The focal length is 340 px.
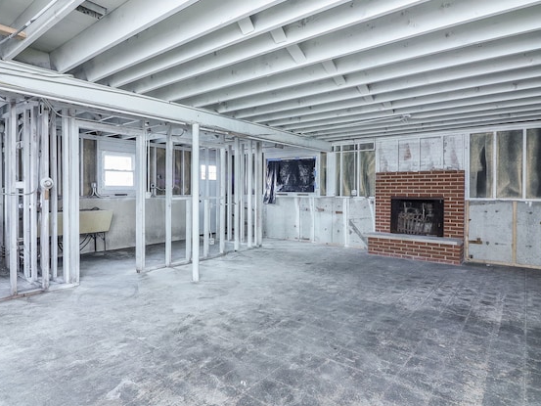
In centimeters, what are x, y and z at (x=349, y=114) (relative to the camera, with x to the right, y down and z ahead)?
(132, -146, 570)

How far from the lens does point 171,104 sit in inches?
197

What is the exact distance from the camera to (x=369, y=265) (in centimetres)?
632

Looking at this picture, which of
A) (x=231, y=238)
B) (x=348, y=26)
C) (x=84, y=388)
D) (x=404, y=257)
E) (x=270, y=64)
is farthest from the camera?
(x=231, y=238)

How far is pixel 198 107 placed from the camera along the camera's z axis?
5.36 m

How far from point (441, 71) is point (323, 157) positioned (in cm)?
496

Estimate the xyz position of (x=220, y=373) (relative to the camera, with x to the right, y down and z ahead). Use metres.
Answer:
(-0.38, 1.28, 2.59)

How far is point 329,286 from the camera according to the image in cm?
493

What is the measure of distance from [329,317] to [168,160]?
3849 mm

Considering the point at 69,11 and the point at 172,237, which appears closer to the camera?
the point at 69,11

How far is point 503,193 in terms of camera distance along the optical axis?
258 inches

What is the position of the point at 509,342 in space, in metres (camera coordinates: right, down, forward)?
(2.18, 1.28, 3.16)

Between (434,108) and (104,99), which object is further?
(434,108)

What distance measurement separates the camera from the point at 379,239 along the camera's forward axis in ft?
24.1

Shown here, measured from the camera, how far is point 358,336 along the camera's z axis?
3.26 m

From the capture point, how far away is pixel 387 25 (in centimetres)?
304

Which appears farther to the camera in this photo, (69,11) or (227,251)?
(227,251)

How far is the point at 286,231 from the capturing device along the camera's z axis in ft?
31.3

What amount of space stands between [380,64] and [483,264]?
16.1 feet

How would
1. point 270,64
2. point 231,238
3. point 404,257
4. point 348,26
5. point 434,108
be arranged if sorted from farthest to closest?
point 231,238
point 404,257
point 434,108
point 270,64
point 348,26

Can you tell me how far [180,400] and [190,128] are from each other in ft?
15.3

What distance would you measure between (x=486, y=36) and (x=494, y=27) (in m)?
0.08

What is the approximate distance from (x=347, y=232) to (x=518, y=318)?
4.79 meters
